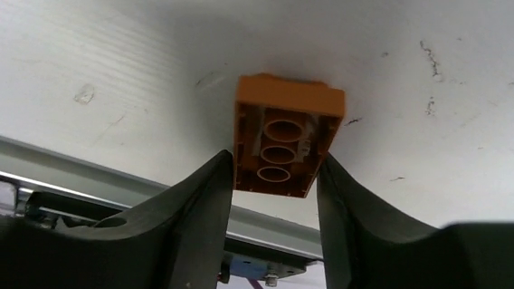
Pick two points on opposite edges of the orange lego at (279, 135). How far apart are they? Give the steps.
Real size ≈ 3.1 cm
Endpoints: (236, 130), (330, 141)
Size in pixels = √((330 - 236)² + (141 - 130)²) = 95 px
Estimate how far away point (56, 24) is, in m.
0.097
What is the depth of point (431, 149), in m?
0.137
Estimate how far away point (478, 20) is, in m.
0.086
